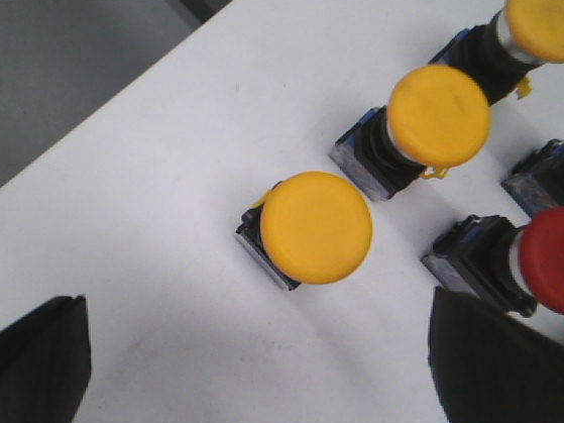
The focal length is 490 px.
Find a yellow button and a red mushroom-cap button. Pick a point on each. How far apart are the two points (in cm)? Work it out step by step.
Yellow button: pixel (315, 217), depth ≈ 16.5 cm
Red mushroom-cap button: pixel (551, 242), depth ≈ 17.4 cm
Gap in the image plane ≈ 8.4 cm
Depth gap = 17.4 - 16.5 = 0.9 cm
Distance = sqrt(gap in the image plane^2 + depth gap^2) = sqrt(8.4^2 + 0.9^2) = 8.4 cm
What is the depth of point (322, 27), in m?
0.257
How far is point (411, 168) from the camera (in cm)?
21.1
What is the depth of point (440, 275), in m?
0.237
